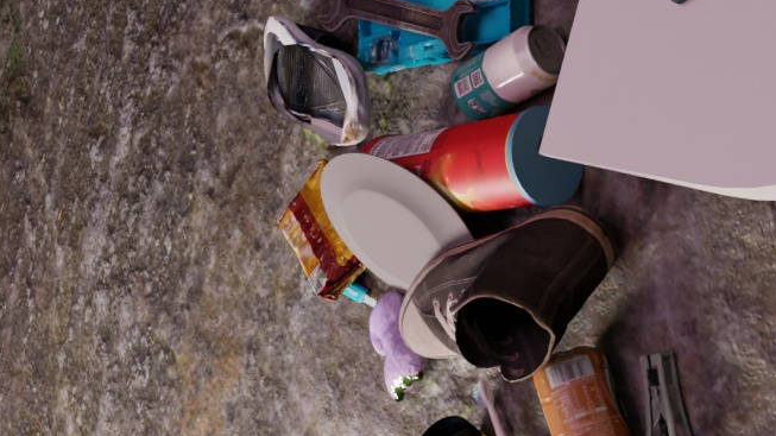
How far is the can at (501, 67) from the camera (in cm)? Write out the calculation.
Opposite edges: (455, 101), (564, 41)
Physical size across the line of sight ≈ 10.6 cm
Apparent size = √((564 − 455)² + (101 − 41)²) = 124 px
Focal length ≈ 1090 px
Distance from the camera = focal length × physical size / apparent size = 1090 × 10.6 / 124 = 93.2 cm
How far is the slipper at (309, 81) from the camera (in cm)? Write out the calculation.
Opposite edges: (269, 17), (362, 141)
Physical size across the line of sight ≈ 16.2 cm
Apparent size = √((362 − 269)² + (141 − 17)²) = 155 px
Distance from the camera = focal length × physical size / apparent size = 1090 × 16.2 / 155 = 113.9 cm
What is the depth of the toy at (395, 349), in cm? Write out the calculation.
Opposite edges: (381, 295), (410, 386)
Physical size across the line of sight ≈ 9.1 cm
Apparent size = √((410 − 381)² + (386 − 295)²) = 96 px
Distance from the camera = focal length × physical size / apparent size = 1090 × 9.1 / 96 = 103.3 cm
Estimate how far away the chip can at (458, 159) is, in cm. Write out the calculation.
Opposite edges: (361, 150), (548, 114)
Physical size across the line of sight ≈ 16.5 cm
Apparent size = √((548 − 361)² + (150 − 114)²) = 190 px
Distance from the camera = focal length × physical size / apparent size = 1090 × 16.5 / 190 = 94.7 cm
